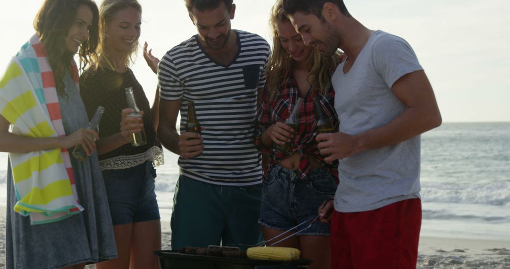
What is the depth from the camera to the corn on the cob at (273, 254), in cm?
277.7
